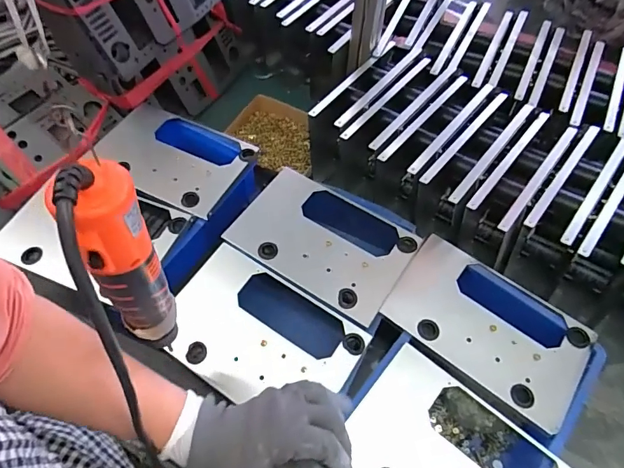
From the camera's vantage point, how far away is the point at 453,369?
0.488 m

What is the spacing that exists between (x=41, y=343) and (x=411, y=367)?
1.199ft

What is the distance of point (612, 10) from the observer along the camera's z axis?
33.82 inches

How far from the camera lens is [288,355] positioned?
1.642ft

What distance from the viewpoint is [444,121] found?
64.0 centimetres

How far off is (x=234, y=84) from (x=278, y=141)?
7.23 inches

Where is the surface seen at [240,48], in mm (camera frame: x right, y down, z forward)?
(-152, -395, 926)

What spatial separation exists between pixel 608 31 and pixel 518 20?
28.5 centimetres

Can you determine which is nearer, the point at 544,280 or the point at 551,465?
the point at 551,465

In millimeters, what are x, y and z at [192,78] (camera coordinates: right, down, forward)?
(-217, -282, 789)

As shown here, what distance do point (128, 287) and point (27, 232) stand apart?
0.475 m

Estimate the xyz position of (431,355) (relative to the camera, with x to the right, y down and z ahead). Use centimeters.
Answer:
(13.7, 13.9, 49.8)

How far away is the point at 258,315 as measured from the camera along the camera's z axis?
52.4cm

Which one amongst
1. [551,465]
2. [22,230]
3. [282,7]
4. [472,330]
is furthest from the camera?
[282,7]

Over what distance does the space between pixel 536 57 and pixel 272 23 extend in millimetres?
472

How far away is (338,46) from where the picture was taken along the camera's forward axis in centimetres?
70.7

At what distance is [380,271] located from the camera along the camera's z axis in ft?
1.807

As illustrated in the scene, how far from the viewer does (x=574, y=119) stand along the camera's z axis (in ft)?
2.061

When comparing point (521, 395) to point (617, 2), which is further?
point (617, 2)

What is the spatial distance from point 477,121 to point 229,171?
36.2 centimetres

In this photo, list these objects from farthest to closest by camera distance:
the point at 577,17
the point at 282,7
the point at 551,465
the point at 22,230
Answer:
the point at 577,17, the point at 282,7, the point at 22,230, the point at 551,465

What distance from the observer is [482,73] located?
0.677m
